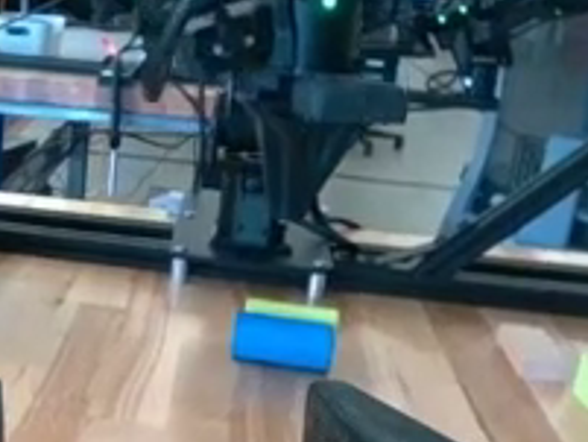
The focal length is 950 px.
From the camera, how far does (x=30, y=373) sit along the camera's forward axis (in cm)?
55.6

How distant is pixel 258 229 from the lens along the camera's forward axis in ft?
2.538

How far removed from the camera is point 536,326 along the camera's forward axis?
29.74 inches

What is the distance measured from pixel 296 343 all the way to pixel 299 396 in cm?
4.7

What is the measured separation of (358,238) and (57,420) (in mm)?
379

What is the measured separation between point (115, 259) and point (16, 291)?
0.356 feet

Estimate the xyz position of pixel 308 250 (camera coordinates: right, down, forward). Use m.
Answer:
(0.008, 0.024, 0.788)

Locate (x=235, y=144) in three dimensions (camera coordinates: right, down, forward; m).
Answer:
(-0.048, -0.058, 0.741)

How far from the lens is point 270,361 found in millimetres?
623

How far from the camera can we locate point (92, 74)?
5.899ft

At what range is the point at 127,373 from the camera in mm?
577

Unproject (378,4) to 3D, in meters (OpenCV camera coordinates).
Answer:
(0.048, -0.131, 0.607)

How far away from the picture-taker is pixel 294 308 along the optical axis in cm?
63.9

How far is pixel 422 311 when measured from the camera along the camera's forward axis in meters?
0.757

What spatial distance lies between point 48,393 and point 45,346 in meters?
0.063

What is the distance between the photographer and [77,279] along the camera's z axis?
2.361ft

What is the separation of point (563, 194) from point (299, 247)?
0.199 meters
